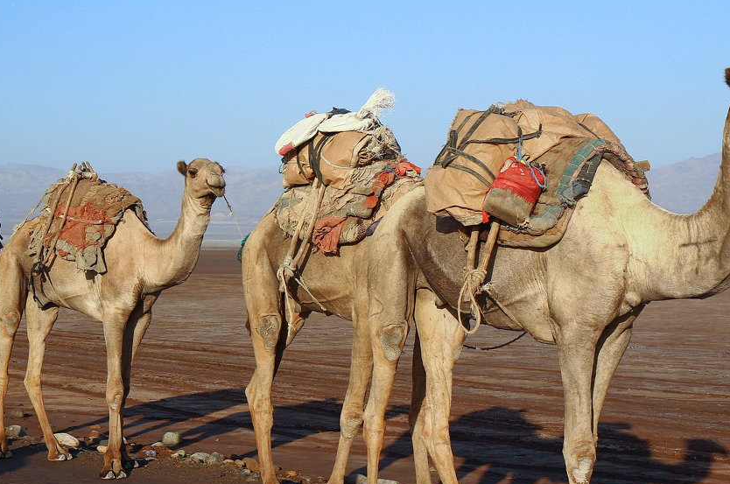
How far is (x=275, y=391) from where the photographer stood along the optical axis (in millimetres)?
14483

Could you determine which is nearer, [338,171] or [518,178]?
[518,178]

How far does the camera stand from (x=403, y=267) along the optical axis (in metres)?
7.47

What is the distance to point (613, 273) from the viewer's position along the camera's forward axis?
605cm

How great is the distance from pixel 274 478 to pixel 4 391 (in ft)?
13.0

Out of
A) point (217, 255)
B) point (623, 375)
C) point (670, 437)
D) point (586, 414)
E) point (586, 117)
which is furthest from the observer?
point (217, 255)

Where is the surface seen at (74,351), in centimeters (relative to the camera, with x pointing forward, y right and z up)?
(1906, -537, -203)

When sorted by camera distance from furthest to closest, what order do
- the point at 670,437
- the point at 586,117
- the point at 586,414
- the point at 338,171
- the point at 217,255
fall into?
the point at 217,255 > the point at 670,437 > the point at 338,171 > the point at 586,117 > the point at 586,414

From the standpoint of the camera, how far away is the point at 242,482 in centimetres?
920

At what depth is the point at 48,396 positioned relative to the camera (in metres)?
14.3

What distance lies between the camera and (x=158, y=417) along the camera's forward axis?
42.2 ft

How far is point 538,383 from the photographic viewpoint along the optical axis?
15060 mm

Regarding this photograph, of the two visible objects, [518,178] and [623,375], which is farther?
[623,375]

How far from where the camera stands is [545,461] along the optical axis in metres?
10.0

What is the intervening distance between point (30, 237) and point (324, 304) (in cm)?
393

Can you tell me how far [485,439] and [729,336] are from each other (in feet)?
38.1

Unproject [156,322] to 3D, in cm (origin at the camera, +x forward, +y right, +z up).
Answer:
(2475, -502, -194)

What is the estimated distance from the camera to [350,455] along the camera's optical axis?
10.6 metres

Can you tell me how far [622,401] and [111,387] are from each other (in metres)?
6.94

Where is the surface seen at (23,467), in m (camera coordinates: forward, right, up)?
(9.75, -3.24, -2.14)

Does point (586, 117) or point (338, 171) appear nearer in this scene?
point (586, 117)

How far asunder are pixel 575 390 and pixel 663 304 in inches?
951

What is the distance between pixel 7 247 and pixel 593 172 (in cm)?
720
